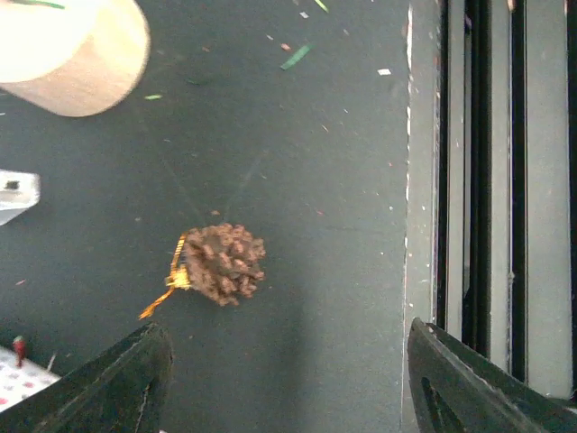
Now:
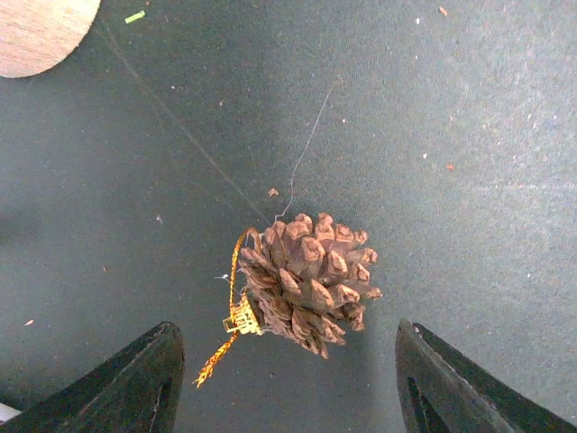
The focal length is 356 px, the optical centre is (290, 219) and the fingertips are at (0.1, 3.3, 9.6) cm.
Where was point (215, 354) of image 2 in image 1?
[157, 300]
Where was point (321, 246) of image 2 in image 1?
[231, 238]
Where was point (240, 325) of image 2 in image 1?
[175, 281]
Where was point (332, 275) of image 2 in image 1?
[233, 254]
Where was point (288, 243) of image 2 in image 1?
[214, 235]
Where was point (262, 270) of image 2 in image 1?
[195, 245]
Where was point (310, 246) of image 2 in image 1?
[224, 237]
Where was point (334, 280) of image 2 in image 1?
[234, 256]
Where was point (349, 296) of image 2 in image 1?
[240, 266]
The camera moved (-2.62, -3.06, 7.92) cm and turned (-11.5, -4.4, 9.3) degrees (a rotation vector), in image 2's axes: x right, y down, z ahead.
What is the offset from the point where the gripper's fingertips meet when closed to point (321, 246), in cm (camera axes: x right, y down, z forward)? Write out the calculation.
Match in image 1: (231, 238)
Lens distortion: small
Without the rotation = (231, 238) rotated by (11.5, 4.4, -9.3) degrees = (256, 174)
Shift in y = 174 − 246 = -72 px
Pixels from centre = 174 − 219 = -45 px
Depth = (focal length × move down − pixels from centre × move ahead) / shift = (356 × (-3.06) − (-45) × 7.92) / (-72) = (-1089.36 − (-356.4)) / (-72) = -732.96 / (-72) = 10.2 cm
Right of the camera = (x − centre x) × depth / focal length = (321 − 290) × 10.2 / 356 = 0.9 cm
Down from the camera = (y − centre y) × depth / focal length = (246 − 219) × 10.2 / 356 = 0.8 cm
From the fingertips = (right, down, depth) − fingertips = (0.9, 0.8, 10.2) − (0.1, 3.3, 9.6) = (0.8, -2.5, 0.6) cm
If I closed now, would that point be between the fingertips? no
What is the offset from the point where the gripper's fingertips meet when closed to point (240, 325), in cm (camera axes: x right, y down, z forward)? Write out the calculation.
Match in image 1: (175, 281)
Lens distortion: small
Without the rotation = (175, 281) rotated by (11.5, 4.4, -9.3) degrees = (212, 224)
Shift in y = 224 − 325 = -101 px
Pixels from centre = 224 − 219 = 5 px
Depth = (focal length × move down − pixels from centre × move ahead) / shift = (356 × (-3.06) − 5 × 7.92) / (-101) = (-1089.36 − 39.6) / (-101) = -1128.96 / (-101) = 11.2 cm
Right of the camera = (x − centre x) × depth / focal length = (240 − 290) × 11.2 / 356 = -1.6 cm
Down from the camera = (y − centre y) × depth / focal length = (325 − 219) × 11.2 / 356 = 3.3 cm
From the fingertips = (right, down, depth) − fingertips = (-1.6, 3.3, 11.2) − (0.1, 3.3, 9.6) = (-1.7, 0.0, 1.6) cm
If I closed now, would that point be between the fingertips? maybe
